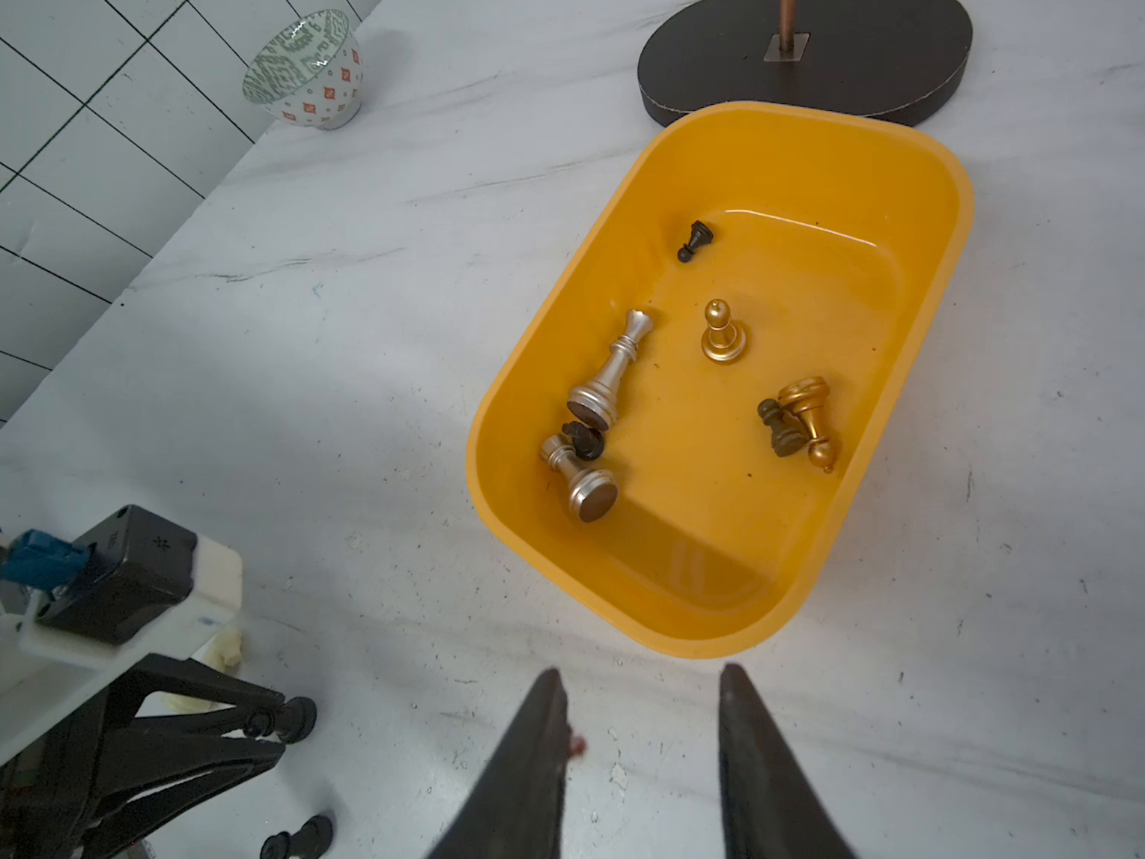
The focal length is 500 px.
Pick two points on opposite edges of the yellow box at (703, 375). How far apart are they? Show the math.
Actual span ≈ 24.5 cm
Endpoints: (593, 612), (826, 112)
Span in the image = √((826 - 593)² + (612 - 112)²) = 552 px
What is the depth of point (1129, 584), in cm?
20.1
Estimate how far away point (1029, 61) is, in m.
0.310
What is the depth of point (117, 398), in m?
0.435
